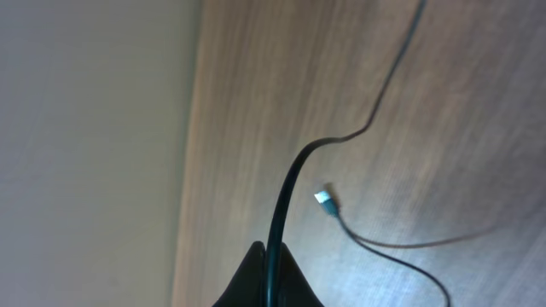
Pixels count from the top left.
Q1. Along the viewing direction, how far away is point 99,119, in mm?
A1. 392 mm.

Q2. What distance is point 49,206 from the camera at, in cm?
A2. 38.3 cm.

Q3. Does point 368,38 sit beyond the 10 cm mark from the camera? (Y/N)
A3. Y.

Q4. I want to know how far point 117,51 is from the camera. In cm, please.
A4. 37.9 cm.

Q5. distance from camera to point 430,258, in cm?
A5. 26.4 cm.

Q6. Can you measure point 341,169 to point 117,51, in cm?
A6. 33.9 cm.

